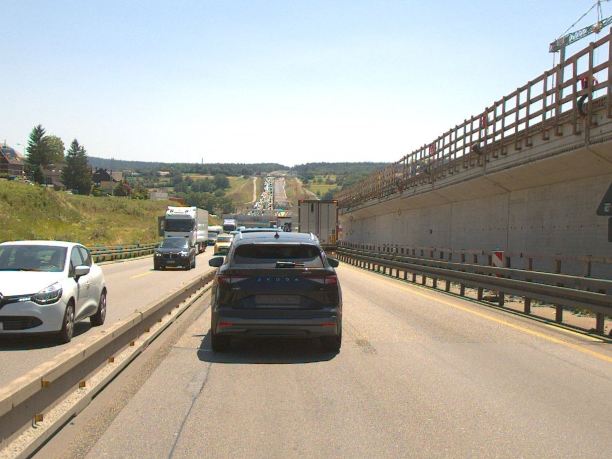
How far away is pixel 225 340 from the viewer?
34.7 ft

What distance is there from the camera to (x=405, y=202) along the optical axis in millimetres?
53478

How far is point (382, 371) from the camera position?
31.5ft

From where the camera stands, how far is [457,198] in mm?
40154

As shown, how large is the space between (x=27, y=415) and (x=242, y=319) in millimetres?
4763

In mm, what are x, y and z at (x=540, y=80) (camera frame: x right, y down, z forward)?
(7222, -4382, 25388)

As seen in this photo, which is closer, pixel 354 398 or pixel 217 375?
pixel 354 398

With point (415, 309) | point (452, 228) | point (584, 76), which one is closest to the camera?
point (415, 309)

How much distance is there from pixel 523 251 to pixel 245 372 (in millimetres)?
22531

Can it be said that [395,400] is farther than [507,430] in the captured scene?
Yes

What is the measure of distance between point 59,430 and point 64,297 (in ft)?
20.4

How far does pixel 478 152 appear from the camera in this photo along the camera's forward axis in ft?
104

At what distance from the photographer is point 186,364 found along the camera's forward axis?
9.93 m

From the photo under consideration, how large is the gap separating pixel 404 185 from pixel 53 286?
38158 millimetres

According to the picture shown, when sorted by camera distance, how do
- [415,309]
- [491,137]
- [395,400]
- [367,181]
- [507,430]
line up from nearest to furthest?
[507,430] → [395,400] → [415,309] → [491,137] → [367,181]

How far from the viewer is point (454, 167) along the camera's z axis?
1425 inches

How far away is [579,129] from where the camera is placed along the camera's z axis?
2240 cm

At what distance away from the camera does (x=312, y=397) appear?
7.94m

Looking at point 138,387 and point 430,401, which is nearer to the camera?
point 430,401

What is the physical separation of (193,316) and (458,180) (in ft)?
73.7

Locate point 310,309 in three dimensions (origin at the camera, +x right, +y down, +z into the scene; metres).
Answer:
(0.05, 0.97, 10.35)

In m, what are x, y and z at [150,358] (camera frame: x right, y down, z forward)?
(-2.01, 1.58, 10.42)

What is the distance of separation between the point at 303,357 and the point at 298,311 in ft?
2.24
